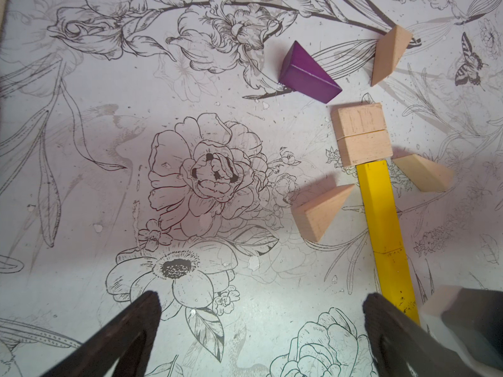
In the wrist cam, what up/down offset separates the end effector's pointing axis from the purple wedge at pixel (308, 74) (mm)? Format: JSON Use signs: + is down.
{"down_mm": -85}
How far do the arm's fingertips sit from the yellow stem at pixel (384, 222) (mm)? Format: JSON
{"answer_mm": 185}
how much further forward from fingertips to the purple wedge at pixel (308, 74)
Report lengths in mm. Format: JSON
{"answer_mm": 157}
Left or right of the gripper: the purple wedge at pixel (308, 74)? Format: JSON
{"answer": "right"}
